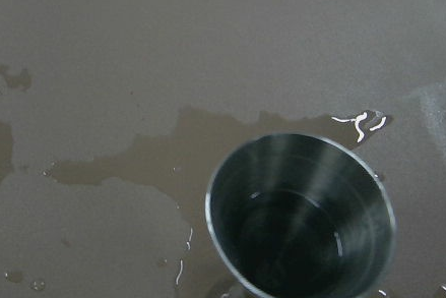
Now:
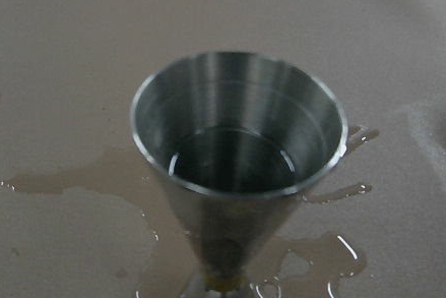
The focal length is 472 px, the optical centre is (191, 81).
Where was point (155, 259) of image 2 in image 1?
[191, 250]
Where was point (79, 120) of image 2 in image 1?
[109, 106]
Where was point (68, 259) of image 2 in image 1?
[114, 250]
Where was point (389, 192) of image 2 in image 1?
[400, 182]
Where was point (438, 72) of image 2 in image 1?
out of view
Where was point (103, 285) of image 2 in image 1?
[147, 274]
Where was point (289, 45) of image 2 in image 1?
[308, 19]
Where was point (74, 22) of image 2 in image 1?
out of view
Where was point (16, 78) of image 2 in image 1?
[43, 58]
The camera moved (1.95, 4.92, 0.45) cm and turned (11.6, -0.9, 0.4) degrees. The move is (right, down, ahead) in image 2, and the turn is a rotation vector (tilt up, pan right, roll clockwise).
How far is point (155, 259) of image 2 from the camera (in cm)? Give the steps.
Same point in image 1: (191, 250)
Lens distortion: small
Without the rotation = (191, 250) rotated by (-11.6, 0.9, -0.4) degrees = (200, 368)
Parallax in y = 368 − 259 = 109 px
Pixels from centre = 368 − 81 = 287 px
Depth = (focal length × move down − pixels from centre × move ahead) / parallax = (472 × 4.92 − 287 × 0.45) / 109 = (2322.24 − 129.15) / 109 = 2193.09 / 109 = 20.1 cm
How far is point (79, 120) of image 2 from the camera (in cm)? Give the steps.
Same point in image 1: (109, 106)
Lens distortion: small
Without the rotation = (109, 106) rotated by (-11.6, 0.9, -0.4) degrees = (115, 205)
Parallax in y = 205 − 120 = 85 px
Pixels from centre = 205 − 81 = 124 px
Depth = (focal length × move down − pixels from centre × move ahead) / parallax = (472 × 4.92 − 124 × 0.45) / 85 = (2322.24 − 55.8) / 85 = 2266.44 / 85 = 26.7 cm
